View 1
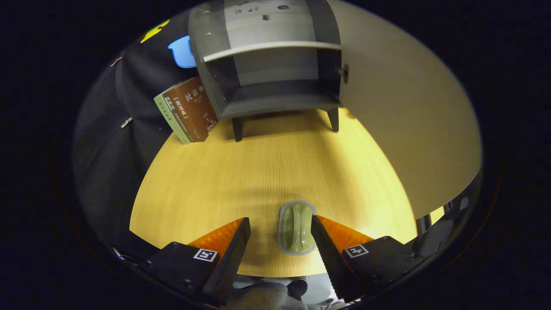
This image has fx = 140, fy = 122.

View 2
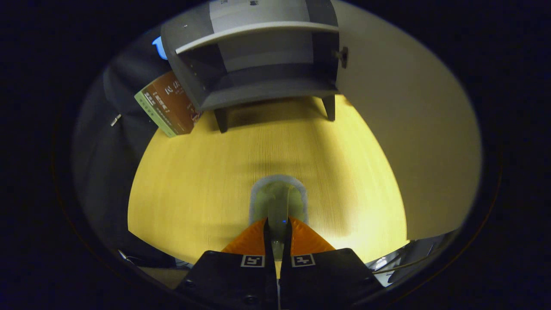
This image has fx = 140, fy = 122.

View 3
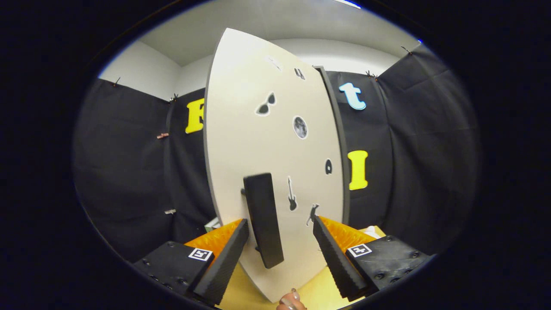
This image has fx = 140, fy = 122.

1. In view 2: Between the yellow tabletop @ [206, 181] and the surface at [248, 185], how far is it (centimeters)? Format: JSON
{"estimate_cm": 11.5}
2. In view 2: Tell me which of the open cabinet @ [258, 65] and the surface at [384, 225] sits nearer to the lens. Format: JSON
{"estimate": "surface at [384, 225]"}
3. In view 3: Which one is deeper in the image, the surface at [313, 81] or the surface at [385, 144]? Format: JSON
{"estimate": "surface at [385, 144]"}
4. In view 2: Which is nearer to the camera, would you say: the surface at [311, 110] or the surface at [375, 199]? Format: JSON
{"estimate": "surface at [375, 199]"}
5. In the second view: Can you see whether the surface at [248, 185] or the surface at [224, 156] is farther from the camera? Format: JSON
{"estimate": "surface at [224, 156]"}
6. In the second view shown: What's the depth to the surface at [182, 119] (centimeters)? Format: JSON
{"estimate_cm": 39.0}
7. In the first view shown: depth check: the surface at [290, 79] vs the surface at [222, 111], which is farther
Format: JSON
{"estimate": "surface at [290, 79]"}
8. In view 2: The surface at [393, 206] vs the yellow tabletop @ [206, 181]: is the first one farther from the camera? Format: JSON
{"estimate": false}
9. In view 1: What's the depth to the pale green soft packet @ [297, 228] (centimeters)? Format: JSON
{"estimate_cm": 20.5}
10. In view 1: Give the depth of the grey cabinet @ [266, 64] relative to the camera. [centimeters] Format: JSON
{"estimate_cm": 47.5}
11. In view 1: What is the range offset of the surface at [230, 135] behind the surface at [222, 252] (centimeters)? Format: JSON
{"estimate_cm": 39.9}
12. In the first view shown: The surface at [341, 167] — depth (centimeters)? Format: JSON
{"estimate_cm": 33.6}
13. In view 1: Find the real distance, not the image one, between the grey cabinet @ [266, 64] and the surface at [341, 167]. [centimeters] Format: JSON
{"estimate_cm": 55.6}
